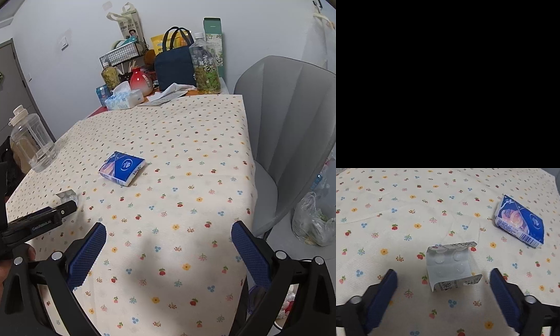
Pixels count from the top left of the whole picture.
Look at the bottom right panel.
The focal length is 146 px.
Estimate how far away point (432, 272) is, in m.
0.127
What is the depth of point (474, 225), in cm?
17.5
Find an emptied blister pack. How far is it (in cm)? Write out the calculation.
Position in the image: (453, 268)
Endpoints: (449, 244), (456, 287)
Size in the image = sqrt((456 - 449)^2 + (287 - 244)^2) = 44 px
True size: about 3.8 cm
Depth = focal length * true size / size in the image = 146 * 3.8 / 44 = 12.6 cm
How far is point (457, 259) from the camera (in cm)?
13.7
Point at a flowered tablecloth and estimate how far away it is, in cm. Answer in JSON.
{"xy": [371, 223], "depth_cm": 15.4}
